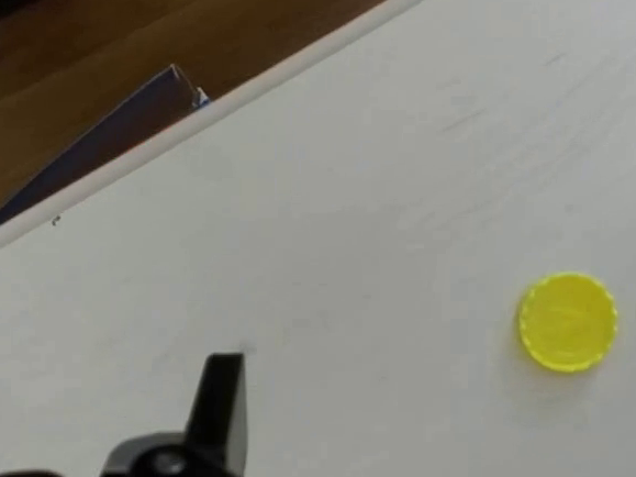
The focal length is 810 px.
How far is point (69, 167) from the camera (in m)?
0.625
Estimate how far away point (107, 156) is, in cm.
63.0
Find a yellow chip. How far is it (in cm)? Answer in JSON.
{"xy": [566, 306], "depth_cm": 25.5}
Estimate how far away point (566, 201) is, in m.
0.256
